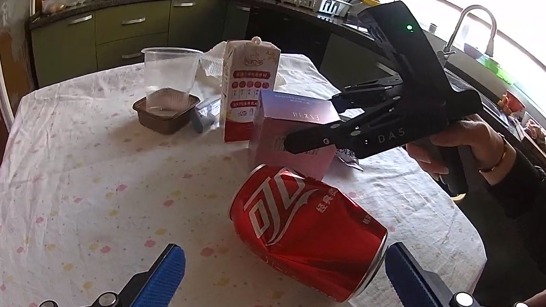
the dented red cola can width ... 7.2 centimetres.
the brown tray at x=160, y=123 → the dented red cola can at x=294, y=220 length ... 19.8 centimetres.
